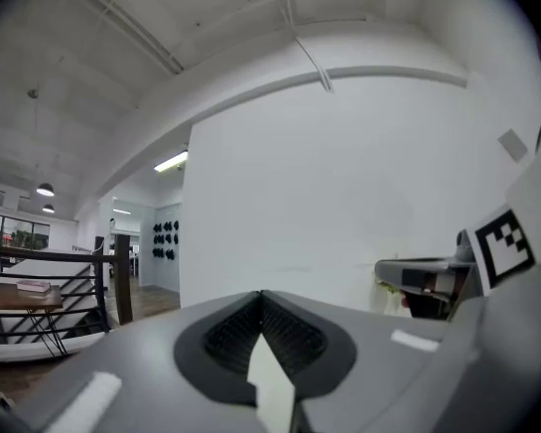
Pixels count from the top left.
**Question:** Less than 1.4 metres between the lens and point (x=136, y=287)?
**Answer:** no

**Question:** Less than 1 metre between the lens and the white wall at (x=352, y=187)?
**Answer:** yes

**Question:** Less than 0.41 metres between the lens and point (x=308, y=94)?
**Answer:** no

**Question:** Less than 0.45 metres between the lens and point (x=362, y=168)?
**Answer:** no

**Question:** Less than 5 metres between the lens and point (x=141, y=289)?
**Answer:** yes

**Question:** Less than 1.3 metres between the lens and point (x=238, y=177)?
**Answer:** yes

